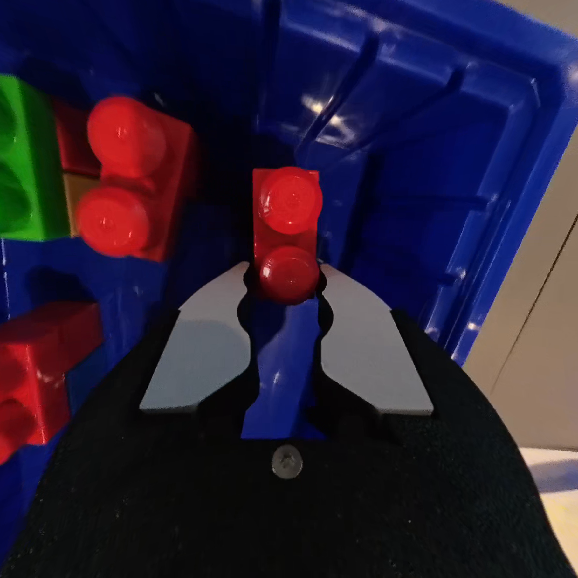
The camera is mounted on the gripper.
range to the surface at [559, 273]:
22.5 cm.
range to the surface at [389, 114]:
11.5 cm.
range to the surface at [357, 359]:
7.5 cm.
range to the surface at [313, 142]:
16.8 cm.
range to the surface at [354, 401]:
6.5 cm.
